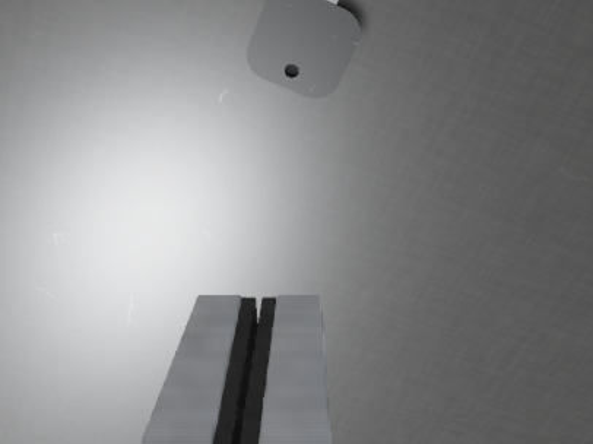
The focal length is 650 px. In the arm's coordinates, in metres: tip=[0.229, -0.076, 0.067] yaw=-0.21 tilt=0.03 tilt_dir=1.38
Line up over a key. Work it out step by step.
Key: at (308, 28)
Going straight down, the gripper lands at: (294, 124)
Offset right in the image ≈ 0.005 m
Offset up in the image ≈ 0.029 m
Image right, in the arm's axes = (cos(yaw), sin(yaw)) = (cos(-0.21), sin(-0.21)) = (0.978, -0.208)
Image up, in the arm's axes = (-sin(yaw), cos(yaw)) = (0.208, 0.978)
Move = offset right * image right + offset up * image up = 0.005 * (0.978, -0.208) + 0.029 * (0.208, 0.978) = (0.011, 0.027) m
Goal = tip + move = (0.229, -0.076) + (0.011, 0.027) = (0.240, -0.049) m
Length of the move = sqrt(0.011^2 + 0.027^2) = 0.029 m
Lined up before moving (within 0.02 m)? 0.029 >= 0.02, so no
